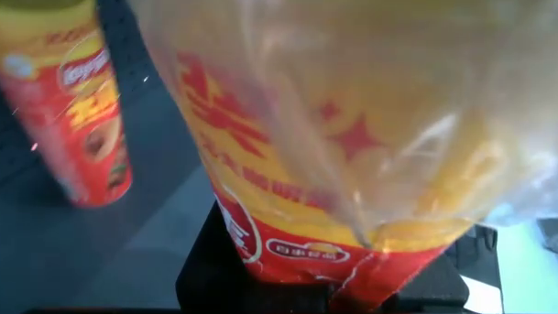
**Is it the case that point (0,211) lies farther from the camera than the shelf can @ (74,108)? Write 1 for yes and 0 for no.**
1

